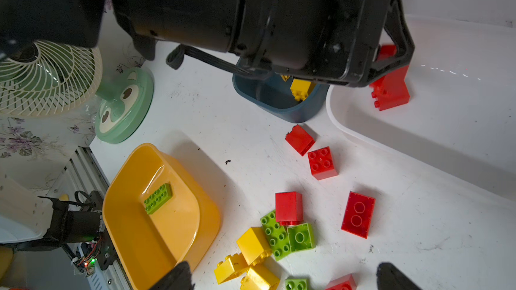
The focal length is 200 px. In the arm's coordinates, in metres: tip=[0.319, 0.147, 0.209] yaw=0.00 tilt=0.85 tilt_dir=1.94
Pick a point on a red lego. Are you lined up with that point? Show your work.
Red lego: at (360, 203)
Going straight down, the gripper lands at: (335, 245)
Offset right in the image ≈ 0.038 m
Offset up in the image ≈ 0.050 m
Image right, in the arm's axes = (cos(yaw), sin(yaw)) = (cos(0.00), sin(0.00)) = (1.000, 0.000)
Image up, in the arm's axes = (-sin(yaw), cos(yaw)) = (0.000, 1.000)
Move = offset right * image right + offset up * image up = 0.038 * (1.000, 0.000) + 0.050 * (0.000, 1.000) = (0.038, 0.050) m
Target = tip + move = (0.319, 0.147) + (0.038, 0.050) = (0.357, 0.197) m
Distance to move = sqrt(0.038^2 + 0.050^2) = 0.063 m
Lined up (within 0.02 m)? 0.063 >= 0.02, so no
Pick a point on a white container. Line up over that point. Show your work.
White container: at (479, 123)
Going straight down, the gripper lands at: (335, 245)
Offset right in the image ≈ 0.184 m
Offset up in the image ≈ 0.138 m
Image right, in the arm's axes = (cos(yaw), sin(yaw)) = (cos(0.00), sin(0.00)) = (1.000, 0.000)
Image up, in the arm's axes = (-sin(yaw), cos(yaw)) = (0.000, 1.000)
Move = offset right * image right + offset up * image up = 0.184 * (1.000, 0.000) + 0.138 * (0.000, 1.000) = (0.184, 0.138) m
Target = tip + move = (0.319, 0.147) + (0.184, 0.138) = (0.503, 0.285) m
Distance to move = sqrt(0.184^2 + 0.138^2) = 0.230 m
Lined up already (within 0.02 m)? 0.230 >= 0.02, so no
